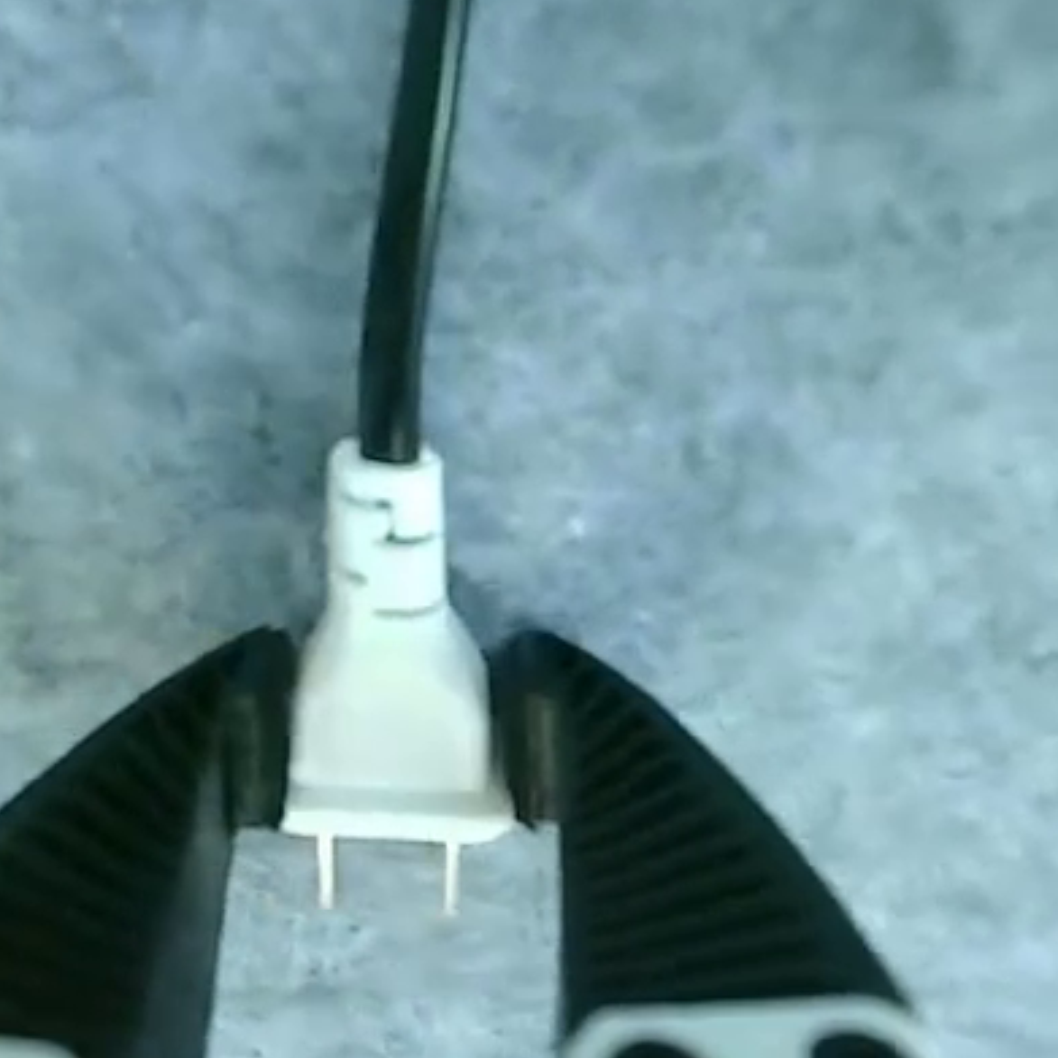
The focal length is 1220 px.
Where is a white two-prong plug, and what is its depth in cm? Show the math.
Pixel: (391, 715)
Opposite edges: (301, 669), (489, 689)
Span in pixels = sqrt((489 - 301)^2 + (689 - 669)^2) = 189 px
Real span ≈ 1.8 cm
Distance = focal length * real span / span in pixels = 1220 * 1.8 / 189 = 11.6 cm
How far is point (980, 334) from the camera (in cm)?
10.5
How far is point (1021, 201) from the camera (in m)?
0.100
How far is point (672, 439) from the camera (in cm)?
11.3
